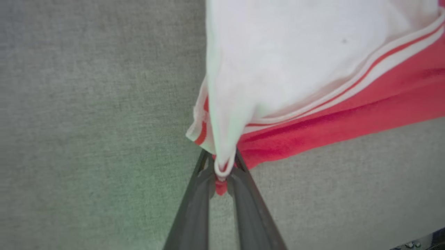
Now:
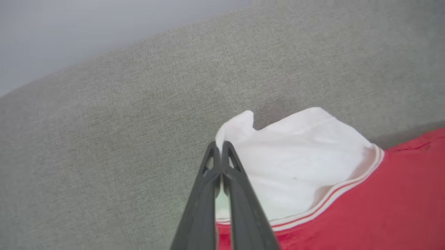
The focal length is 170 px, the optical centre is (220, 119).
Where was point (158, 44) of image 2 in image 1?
out of view
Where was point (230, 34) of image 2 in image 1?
out of view
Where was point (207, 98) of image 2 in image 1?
out of view
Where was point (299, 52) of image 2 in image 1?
out of view
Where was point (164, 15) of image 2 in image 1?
out of view
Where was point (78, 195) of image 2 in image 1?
out of view
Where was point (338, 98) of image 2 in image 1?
out of view
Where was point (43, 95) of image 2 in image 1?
out of view
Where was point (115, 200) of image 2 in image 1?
out of view
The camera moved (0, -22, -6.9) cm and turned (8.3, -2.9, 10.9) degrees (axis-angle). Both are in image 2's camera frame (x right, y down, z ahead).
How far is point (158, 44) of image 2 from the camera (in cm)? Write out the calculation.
Match in image 1: out of view, so can't triangulate
Depth by eye ≈ 21.7 cm
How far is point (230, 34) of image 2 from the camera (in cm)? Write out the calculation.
Match in image 1: out of view, so can't triangulate
Depth by eye ≈ 22.2 cm
